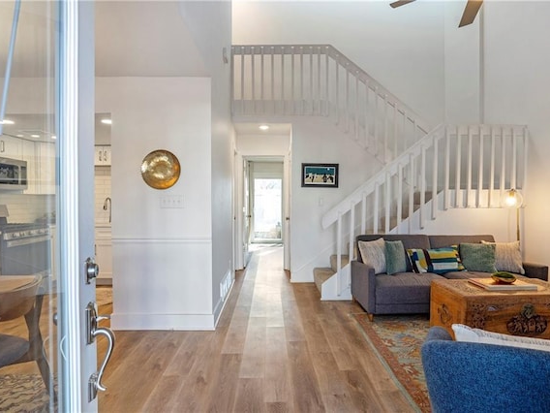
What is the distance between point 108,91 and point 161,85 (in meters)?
0.50

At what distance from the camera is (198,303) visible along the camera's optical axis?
3109 mm

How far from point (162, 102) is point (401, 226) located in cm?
317

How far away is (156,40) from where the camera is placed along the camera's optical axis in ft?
7.43

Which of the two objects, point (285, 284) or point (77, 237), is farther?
point (285, 284)

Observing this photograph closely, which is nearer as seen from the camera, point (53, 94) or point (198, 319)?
point (53, 94)

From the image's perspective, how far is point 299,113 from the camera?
479 cm

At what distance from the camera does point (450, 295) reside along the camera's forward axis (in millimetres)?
2588

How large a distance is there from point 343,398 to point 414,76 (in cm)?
566

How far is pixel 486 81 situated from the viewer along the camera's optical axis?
488 cm

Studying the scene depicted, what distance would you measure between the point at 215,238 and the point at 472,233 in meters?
3.30

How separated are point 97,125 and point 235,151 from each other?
2.20 metres

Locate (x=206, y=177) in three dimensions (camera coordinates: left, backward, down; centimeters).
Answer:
(66, -308, -28)

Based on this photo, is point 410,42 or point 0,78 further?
point 410,42

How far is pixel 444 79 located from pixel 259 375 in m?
5.92

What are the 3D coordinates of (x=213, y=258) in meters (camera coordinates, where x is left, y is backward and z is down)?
(0.62, -3.21, 0.52)

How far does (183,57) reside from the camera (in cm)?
260

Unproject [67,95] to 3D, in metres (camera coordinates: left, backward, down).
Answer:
(0.47, -0.73, -0.25)

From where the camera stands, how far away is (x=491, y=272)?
3547mm

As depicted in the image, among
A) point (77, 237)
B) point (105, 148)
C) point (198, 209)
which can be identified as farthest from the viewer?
point (105, 148)

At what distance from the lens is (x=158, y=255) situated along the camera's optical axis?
10.2 ft

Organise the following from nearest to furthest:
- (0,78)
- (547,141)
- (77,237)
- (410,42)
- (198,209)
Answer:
1. (0,78)
2. (77,237)
3. (198,209)
4. (547,141)
5. (410,42)

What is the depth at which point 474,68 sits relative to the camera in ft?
16.7
